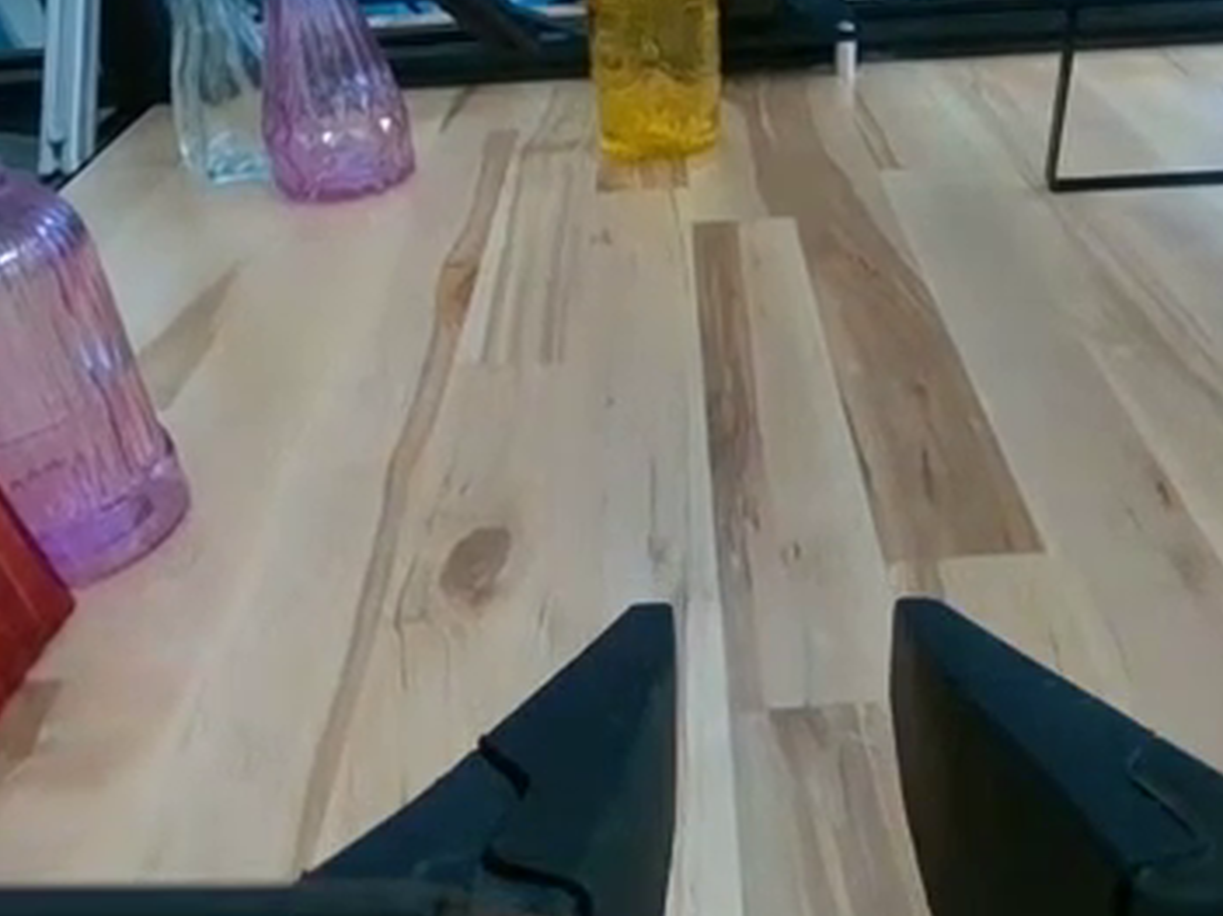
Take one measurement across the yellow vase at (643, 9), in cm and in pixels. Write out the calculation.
True size ≈ 5.8 cm
Edges: (591, 12), (716, 7)
Size in pixels = √((716 − 591)² + (12 − 7)²) = 125 px
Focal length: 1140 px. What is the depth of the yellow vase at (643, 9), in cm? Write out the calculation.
Depth = focal length × true size / size in pixels = 1140 × 5.8 / 125 = 52.9 cm
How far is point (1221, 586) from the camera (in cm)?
28.9
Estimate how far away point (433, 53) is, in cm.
67.4
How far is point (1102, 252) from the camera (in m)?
0.451
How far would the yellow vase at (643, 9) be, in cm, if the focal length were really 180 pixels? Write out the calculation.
Depth = focal length × true size / size in pixels = 180 × 5.8 / 125 = 8.4 cm
